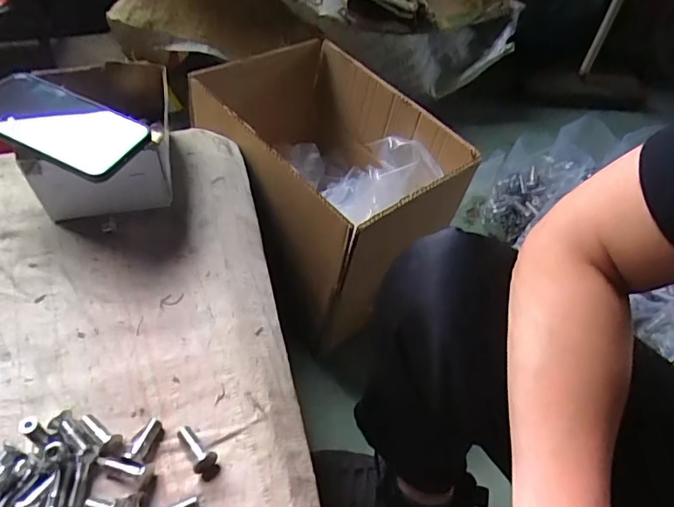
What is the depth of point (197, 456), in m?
0.375
